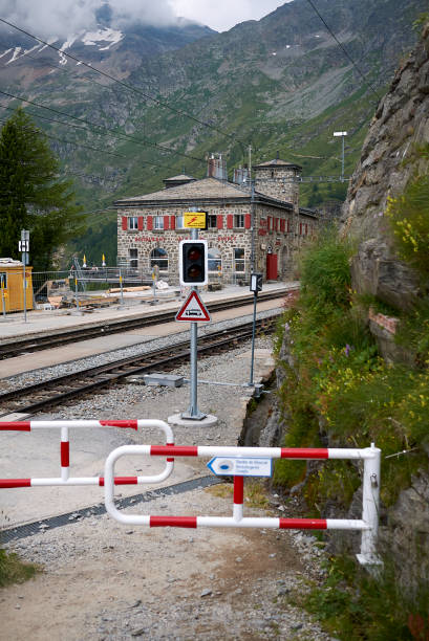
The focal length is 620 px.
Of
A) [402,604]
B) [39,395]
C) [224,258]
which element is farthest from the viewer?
[224,258]

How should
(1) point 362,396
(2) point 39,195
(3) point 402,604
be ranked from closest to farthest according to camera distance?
(3) point 402,604 < (1) point 362,396 < (2) point 39,195

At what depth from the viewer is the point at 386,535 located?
13.3 ft

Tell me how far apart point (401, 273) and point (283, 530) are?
2579 millimetres

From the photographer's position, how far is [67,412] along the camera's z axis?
34.1 ft

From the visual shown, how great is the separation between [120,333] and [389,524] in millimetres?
17762

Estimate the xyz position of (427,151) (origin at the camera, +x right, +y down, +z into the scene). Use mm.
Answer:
(2289, -1821, 6637)

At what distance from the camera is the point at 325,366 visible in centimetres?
650

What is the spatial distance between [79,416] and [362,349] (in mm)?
5445

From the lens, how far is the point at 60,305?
3022 centimetres

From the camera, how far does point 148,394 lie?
38.8ft

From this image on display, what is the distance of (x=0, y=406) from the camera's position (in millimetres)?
10766

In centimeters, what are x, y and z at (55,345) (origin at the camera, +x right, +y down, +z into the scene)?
(-478, 74, 1852)

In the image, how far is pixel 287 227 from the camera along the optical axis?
5359 centimetres

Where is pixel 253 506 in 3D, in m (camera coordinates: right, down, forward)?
(0.39, 1.87, 6.21)

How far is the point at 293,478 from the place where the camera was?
6.56 metres

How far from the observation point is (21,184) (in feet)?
119

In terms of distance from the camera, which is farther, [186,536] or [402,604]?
[186,536]

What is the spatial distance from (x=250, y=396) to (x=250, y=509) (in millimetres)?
5825

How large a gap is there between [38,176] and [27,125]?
303 cm

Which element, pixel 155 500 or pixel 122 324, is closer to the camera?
pixel 155 500

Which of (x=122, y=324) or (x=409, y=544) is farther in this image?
(x=122, y=324)

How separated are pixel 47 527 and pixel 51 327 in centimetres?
1740
